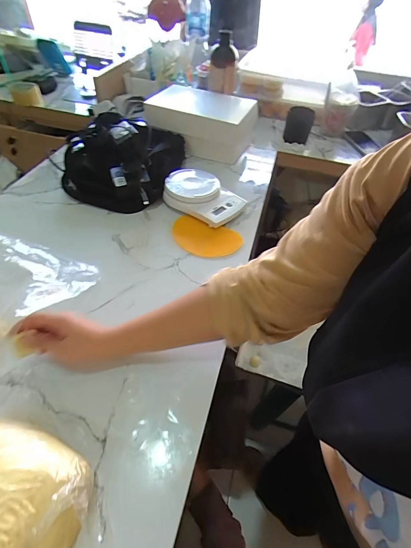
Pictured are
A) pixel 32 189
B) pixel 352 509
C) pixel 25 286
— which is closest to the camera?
pixel 352 509

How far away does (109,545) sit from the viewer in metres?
0.31

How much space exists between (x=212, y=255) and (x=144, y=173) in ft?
0.82

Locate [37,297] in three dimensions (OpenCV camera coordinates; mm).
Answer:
(-260, 37, 449)

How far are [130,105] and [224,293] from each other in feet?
3.05

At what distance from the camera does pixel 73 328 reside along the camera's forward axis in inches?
15.68

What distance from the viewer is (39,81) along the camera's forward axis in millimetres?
1056

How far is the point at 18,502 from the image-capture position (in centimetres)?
28.0

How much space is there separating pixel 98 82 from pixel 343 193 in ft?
3.30

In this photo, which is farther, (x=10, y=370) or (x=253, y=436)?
(x=253, y=436)

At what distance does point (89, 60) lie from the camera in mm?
1073

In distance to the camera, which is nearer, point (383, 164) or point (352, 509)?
point (383, 164)

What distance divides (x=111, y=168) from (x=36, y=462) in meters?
0.56

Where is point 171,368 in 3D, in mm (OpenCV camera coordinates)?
(-51, 142, 435)

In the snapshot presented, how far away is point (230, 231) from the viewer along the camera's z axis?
635mm

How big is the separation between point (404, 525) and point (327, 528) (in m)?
0.93

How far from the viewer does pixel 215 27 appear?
126.2 centimetres

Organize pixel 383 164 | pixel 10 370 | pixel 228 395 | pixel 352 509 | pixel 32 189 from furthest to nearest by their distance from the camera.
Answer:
pixel 228 395
pixel 32 189
pixel 10 370
pixel 352 509
pixel 383 164

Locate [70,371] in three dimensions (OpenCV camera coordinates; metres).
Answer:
(-0.195, 0.142, 0.422)

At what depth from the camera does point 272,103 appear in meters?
1.03

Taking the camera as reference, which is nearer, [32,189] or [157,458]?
[157,458]

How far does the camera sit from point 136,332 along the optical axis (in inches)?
15.50

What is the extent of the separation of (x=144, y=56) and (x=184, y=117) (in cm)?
45.4
